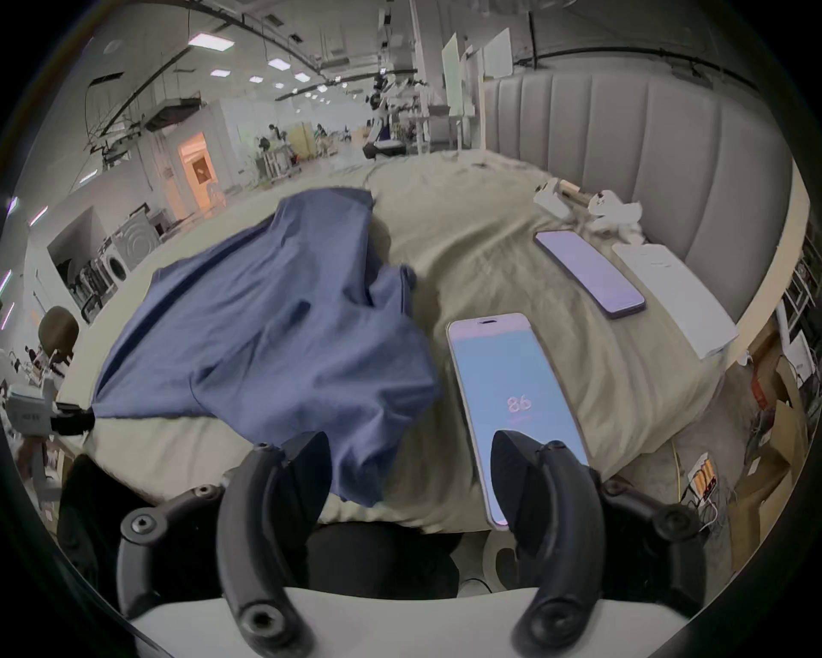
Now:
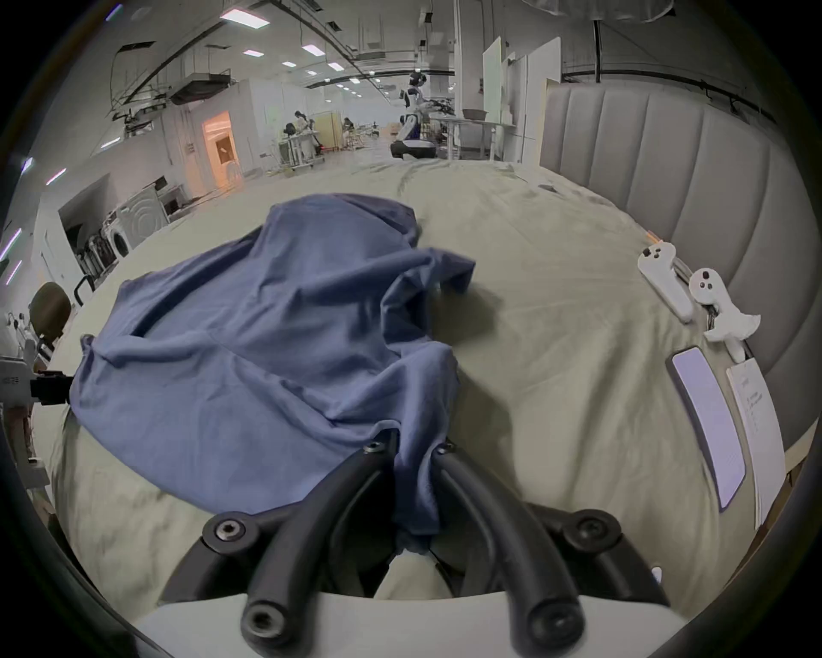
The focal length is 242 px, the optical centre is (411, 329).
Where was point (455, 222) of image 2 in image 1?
[397, 195]
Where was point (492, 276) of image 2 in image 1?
[412, 215]
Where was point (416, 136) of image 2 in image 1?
[386, 137]
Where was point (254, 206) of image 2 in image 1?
[256, 208]
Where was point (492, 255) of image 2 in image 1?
[415, 207]
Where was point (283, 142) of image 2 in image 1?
[259, 156]
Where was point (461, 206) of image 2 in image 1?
[404, 186]
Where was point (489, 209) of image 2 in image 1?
[424, 184]
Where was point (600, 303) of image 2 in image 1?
[482, 217]
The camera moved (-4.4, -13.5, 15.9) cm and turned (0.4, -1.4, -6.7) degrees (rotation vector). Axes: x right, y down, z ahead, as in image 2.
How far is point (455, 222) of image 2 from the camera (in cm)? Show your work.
Same point in image 1: (397, 195)
Lens distortion: too large to triangulate
Estimated depth ≈ 30.3 cm
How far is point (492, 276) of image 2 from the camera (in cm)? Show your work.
Same point in image 1: (412, 215)
Lens distortion: too large to triangulate
Estimated depth ≈ 21.7 cm
